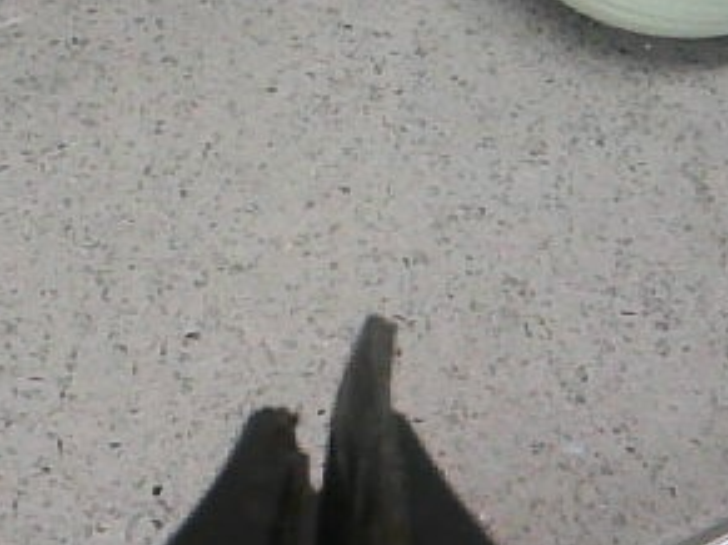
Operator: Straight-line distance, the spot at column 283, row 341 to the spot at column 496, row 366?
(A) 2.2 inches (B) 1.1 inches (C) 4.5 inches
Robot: A
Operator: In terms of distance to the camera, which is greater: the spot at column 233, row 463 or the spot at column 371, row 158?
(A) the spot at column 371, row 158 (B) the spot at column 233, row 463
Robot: A
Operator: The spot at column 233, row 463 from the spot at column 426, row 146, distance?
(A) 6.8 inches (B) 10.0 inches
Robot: B
